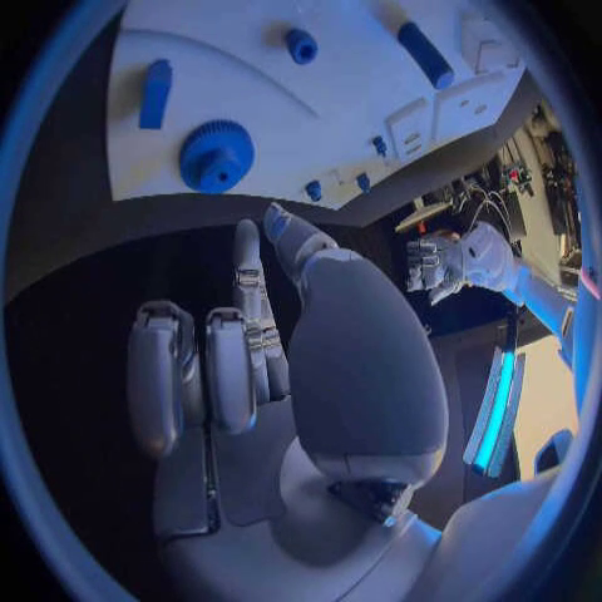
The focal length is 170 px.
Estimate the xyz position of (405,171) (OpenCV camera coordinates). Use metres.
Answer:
(0.229, -0.217, 0.271)

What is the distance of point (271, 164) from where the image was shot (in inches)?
6.13

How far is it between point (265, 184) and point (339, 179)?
0.125 meters

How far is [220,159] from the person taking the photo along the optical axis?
9.8 centimetres

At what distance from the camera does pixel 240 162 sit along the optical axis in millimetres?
112

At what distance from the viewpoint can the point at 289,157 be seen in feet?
0.506

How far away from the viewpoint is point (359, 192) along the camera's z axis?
1.031ft

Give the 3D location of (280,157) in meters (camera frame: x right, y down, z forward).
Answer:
(-0.016, -0.118, 0.150)

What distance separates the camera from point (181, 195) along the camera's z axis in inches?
5.35

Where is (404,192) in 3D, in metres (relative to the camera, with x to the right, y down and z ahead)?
(0.326, -0.262, 0.409)

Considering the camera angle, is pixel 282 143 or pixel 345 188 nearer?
pixel 282 143

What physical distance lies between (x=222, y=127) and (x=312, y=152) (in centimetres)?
10.6

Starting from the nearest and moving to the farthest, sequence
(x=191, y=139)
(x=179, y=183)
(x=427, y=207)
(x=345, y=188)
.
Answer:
(x=191, y=139)
(x=179, y=183)
(x=345, y=188)
(x=427, y=207)

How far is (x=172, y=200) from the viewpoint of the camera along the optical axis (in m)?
0.135

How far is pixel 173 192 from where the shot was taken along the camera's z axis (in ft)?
0.399

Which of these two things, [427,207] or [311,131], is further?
[427,207]

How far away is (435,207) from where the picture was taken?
40.70 inches

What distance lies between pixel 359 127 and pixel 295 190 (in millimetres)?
112

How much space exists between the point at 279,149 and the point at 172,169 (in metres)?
0.097

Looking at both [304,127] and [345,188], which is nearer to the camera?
[304,127]

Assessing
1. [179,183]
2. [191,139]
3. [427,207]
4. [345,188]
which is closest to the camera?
[191,139]

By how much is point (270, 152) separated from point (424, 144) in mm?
239

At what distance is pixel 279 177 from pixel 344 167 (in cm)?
9.8
